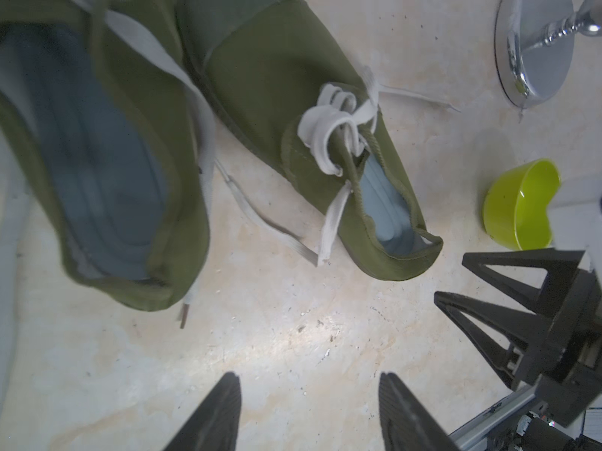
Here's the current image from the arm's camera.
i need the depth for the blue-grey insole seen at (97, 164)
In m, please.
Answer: 0.145 metres
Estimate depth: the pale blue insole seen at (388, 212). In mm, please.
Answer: 215 millimetres
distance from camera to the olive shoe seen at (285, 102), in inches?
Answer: 6.5 inches
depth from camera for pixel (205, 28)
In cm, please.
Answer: 15.2 centimetres
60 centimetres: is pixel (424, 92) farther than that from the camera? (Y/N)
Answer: N
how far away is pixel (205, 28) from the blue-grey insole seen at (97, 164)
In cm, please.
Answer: 9.7 centimetres
